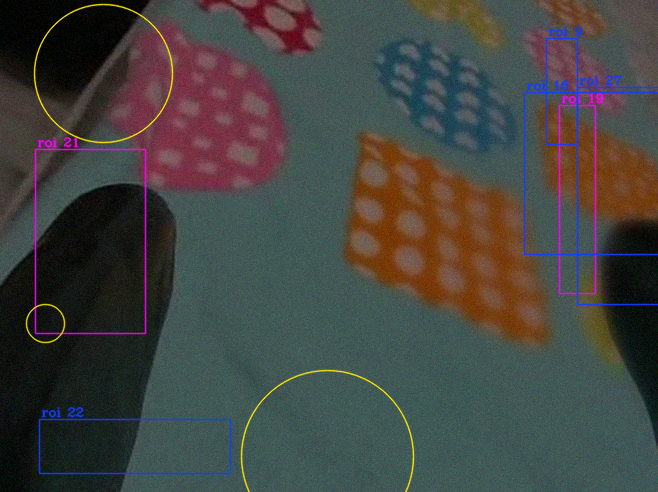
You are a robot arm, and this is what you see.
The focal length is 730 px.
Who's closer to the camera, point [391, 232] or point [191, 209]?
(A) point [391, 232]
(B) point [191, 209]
(B) point [191, 209]
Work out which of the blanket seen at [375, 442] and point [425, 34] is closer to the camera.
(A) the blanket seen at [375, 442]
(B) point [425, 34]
(A) the blanket seen at [375, 442]
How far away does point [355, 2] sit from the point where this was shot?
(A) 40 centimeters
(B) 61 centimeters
(B) 61 centimeters
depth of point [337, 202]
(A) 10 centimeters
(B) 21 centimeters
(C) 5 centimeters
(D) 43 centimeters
(D) 43 centimeters
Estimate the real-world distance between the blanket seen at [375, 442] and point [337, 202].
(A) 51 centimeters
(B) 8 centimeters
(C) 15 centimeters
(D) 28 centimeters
(C) 15 centimeters
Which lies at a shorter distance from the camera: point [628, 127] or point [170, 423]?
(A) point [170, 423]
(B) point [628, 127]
(A) point [170, 423]
